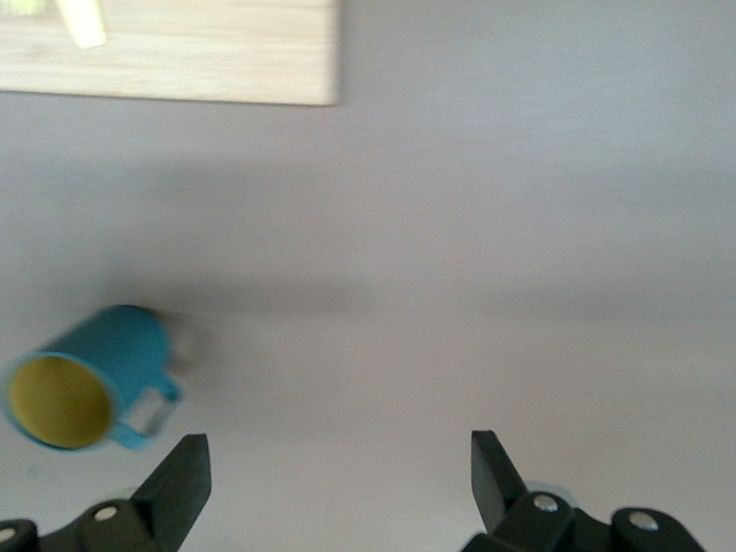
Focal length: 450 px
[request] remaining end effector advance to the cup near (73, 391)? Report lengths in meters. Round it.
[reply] 0.19
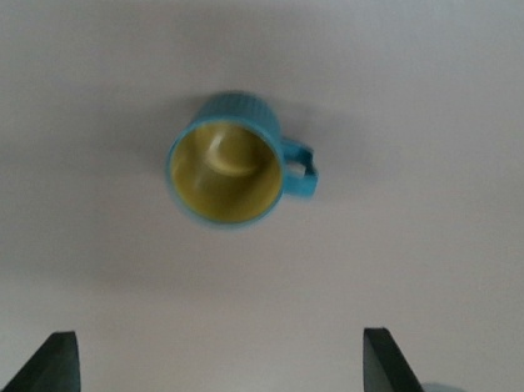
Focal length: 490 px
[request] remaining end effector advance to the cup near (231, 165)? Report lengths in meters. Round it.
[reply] 0.27
